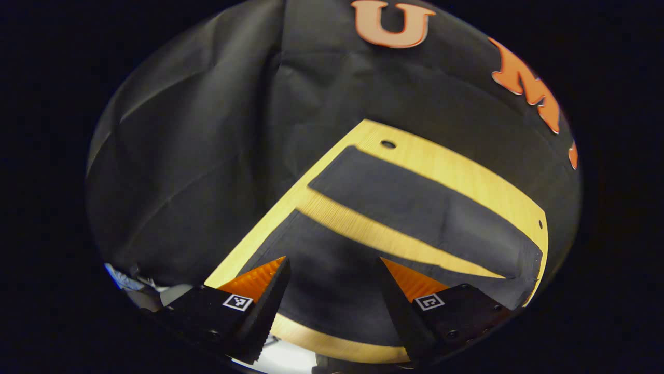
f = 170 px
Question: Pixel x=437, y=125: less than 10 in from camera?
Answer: no

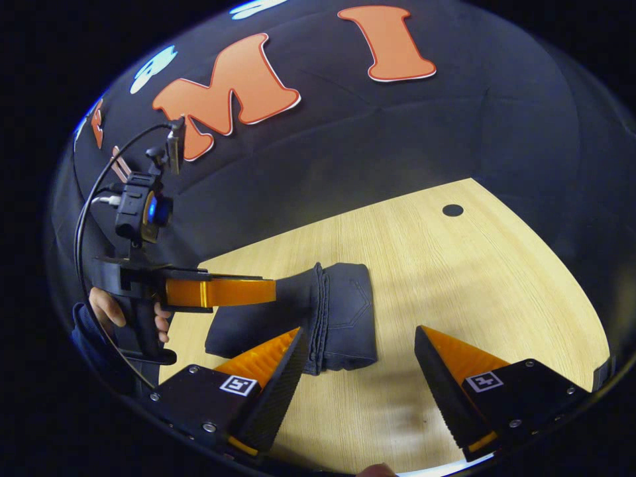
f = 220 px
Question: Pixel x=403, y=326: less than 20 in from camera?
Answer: yes

